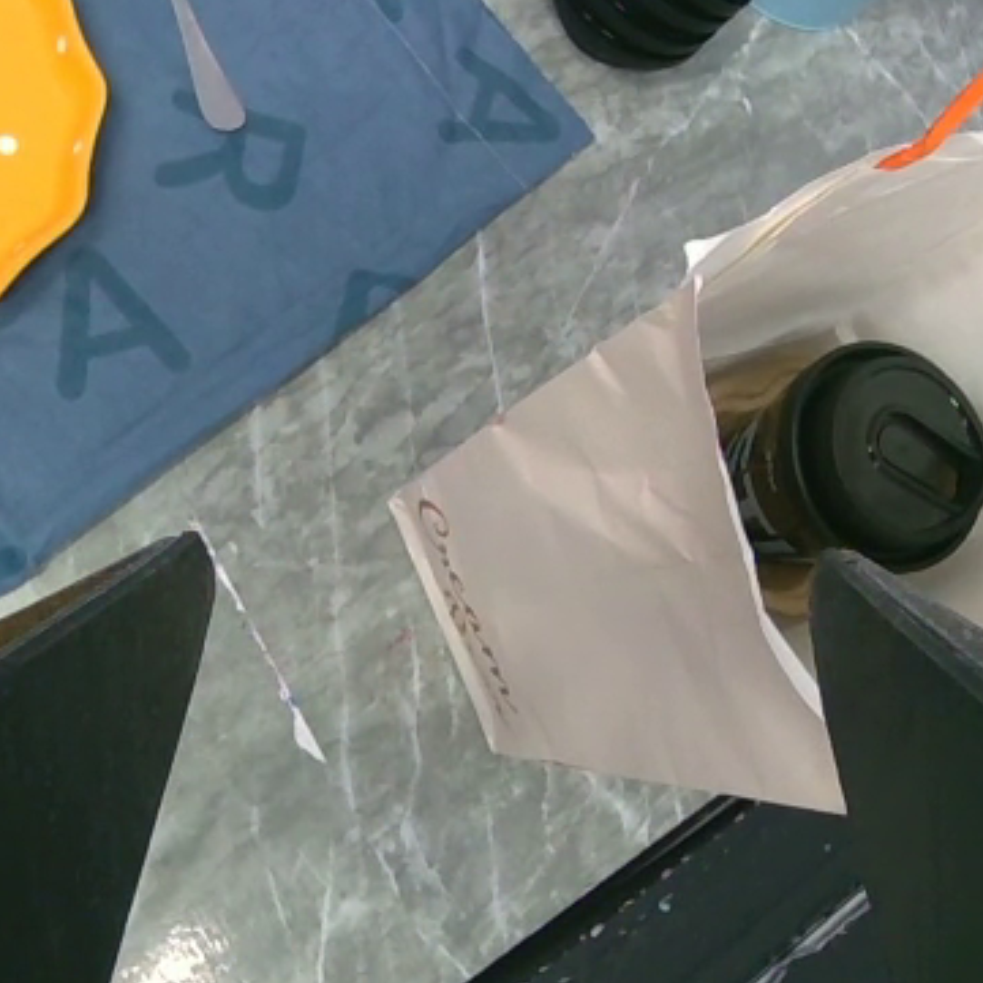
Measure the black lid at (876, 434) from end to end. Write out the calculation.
Actual size ≈ 8.5 cm
Edges: (824, 359), (955, 547)
Size in pixels = √((955 - 824)² + (547 - 359)²) = 229 px
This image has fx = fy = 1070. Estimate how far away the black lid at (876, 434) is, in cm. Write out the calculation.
Distance = focal length · actual size / size in pixels = 1070 · 8.5 / 229 = 39.7 cm
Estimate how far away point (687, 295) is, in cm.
20.5
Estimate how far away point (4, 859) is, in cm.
9.4
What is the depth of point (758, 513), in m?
0.417
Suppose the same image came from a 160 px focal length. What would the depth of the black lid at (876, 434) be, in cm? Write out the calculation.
Distance = focal length · actual size / size in pixels = 160 · 8.5 / 229 = 5.9 cm
